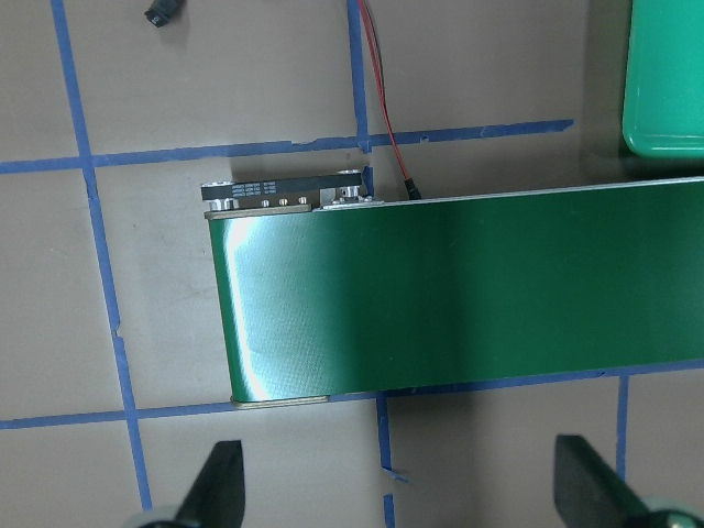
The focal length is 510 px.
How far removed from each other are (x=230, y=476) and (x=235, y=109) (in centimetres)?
36.1

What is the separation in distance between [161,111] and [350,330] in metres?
0.243

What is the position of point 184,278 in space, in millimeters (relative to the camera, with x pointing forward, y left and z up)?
(461, 154, -11)

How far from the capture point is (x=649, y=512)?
4.33 inches

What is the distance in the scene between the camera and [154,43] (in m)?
0.418

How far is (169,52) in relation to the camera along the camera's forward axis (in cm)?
42.0

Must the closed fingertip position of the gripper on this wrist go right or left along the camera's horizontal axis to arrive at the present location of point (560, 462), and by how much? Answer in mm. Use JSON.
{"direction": "right", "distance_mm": 44}

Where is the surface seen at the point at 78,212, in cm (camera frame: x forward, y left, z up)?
(44.4, 24.1, 4.6)

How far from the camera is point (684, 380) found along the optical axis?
0.502 meters

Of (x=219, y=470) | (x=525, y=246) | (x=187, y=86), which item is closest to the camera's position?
(x=219, y=470)

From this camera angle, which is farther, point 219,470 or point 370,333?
point 370,333

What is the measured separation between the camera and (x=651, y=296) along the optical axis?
1.339 ft

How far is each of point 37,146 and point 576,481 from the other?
47.0cm

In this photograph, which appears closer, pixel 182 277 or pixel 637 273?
pixel 637 273

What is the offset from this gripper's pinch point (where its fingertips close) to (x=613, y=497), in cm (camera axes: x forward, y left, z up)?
(-4.9, -4.4, 0.7)

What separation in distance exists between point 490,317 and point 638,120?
8.22 inches

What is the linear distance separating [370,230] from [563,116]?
0.682 ft

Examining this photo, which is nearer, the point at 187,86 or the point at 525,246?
the point at 525,246

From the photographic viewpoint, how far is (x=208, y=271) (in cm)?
46.0

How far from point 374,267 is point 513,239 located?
109 millimetres

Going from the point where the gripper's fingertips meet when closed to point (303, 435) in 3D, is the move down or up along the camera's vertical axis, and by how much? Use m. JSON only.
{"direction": "down", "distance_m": 0.108}

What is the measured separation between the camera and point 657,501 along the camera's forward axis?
53.0 cm

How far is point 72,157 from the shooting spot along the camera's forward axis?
17.09 inches

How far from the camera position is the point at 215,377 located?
48.2 cm

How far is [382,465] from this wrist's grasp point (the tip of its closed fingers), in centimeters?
37.6

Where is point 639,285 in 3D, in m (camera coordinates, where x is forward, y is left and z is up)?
(0.406, -0.227, -0.015)

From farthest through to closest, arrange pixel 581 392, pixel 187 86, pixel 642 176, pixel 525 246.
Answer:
1. pixel 581 392
2. pixel 642 176
3. pixel 187 86
4. pixel 525 246
